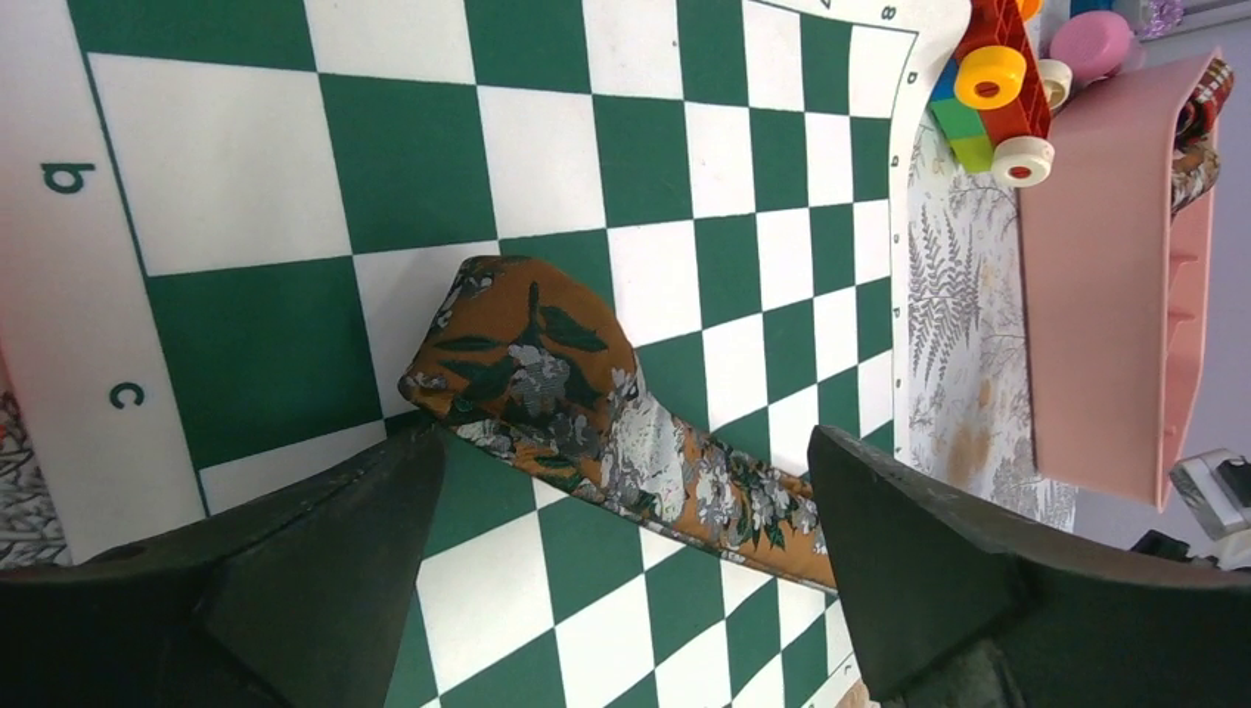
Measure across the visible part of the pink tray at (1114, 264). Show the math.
Actual size ≈ 32.0 cm
Opposite edges: (1105, 492), (1122, 75)
Size in pixels = √((1122 − 1105)² + (492 − 75)²) = 417 px
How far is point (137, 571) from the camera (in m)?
0.06
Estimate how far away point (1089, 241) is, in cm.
42.1
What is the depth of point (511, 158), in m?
0.16
